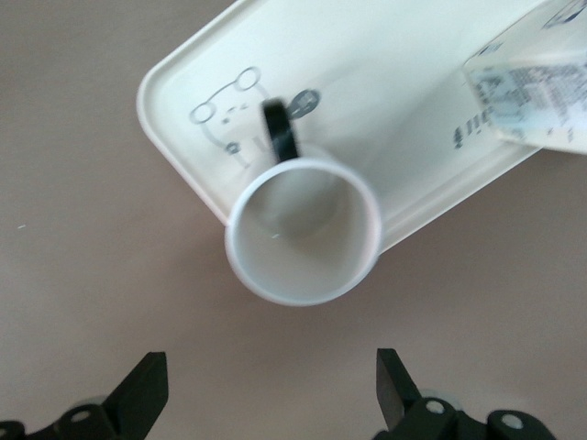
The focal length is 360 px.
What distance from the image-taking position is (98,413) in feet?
0.341

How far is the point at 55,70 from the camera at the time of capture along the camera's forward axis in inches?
9.49

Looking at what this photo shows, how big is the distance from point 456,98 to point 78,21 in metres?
0.275

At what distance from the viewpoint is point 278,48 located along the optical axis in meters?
0.250

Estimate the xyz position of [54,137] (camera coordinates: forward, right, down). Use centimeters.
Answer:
(25.7, -17.6, -6.3)

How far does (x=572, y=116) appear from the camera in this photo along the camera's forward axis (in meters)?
0.211

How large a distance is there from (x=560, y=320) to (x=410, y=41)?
13.19 inches

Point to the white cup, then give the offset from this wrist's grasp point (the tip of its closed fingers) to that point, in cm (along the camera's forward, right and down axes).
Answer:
(302,229), offset (13.9, 1.5, -5.7)

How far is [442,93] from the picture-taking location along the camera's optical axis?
275mm

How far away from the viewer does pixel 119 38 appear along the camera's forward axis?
0.238m

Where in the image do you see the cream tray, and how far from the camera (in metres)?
(179, 93), 0.253 metres

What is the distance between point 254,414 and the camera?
38.1 cm

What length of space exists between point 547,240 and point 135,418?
371 mm

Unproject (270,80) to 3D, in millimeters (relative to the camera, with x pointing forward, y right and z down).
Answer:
(257, -19, -104)

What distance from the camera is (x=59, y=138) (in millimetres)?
257

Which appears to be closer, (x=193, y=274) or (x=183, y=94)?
(x=183, y=94)

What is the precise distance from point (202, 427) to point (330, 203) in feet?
0.923

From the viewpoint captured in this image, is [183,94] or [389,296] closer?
[183,94]

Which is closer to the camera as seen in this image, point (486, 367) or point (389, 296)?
point (389, 296)
